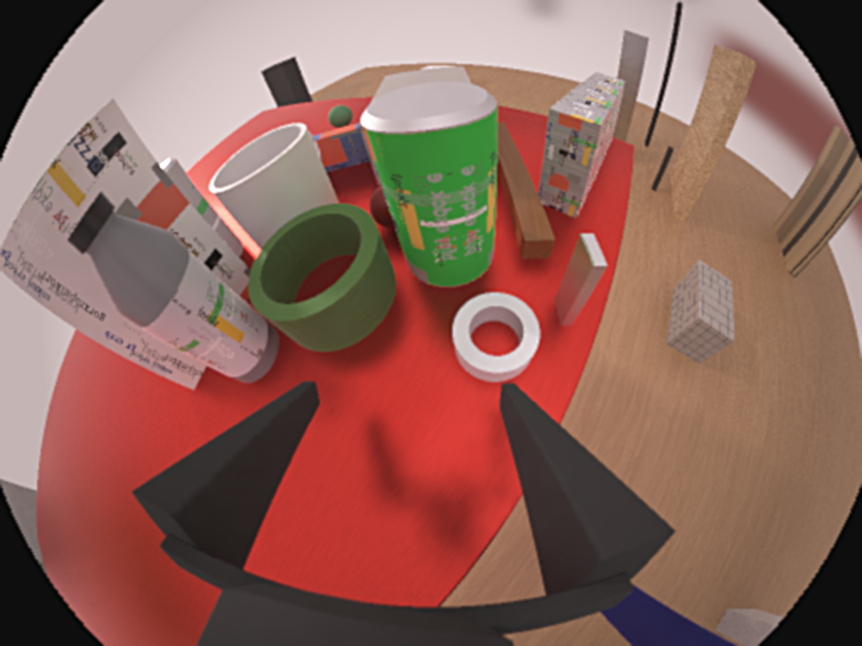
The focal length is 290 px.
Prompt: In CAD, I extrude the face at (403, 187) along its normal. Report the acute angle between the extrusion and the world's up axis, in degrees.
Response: 90

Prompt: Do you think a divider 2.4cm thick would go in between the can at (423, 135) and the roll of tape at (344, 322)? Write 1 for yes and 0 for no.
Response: 0

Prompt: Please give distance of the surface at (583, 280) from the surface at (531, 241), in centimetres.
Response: 6.5

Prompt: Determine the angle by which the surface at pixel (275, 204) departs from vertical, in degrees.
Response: 1

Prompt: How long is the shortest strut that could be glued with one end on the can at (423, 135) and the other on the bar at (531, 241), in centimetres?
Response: 2.1

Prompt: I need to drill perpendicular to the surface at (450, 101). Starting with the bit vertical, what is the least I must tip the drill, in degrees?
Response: 0

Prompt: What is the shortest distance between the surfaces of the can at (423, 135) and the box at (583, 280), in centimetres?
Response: 5.1

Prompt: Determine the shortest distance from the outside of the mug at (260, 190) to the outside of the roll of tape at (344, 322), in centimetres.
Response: 0.4

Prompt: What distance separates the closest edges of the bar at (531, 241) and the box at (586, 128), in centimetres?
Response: 0.5

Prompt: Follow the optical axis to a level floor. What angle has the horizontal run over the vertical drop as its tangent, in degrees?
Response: 28

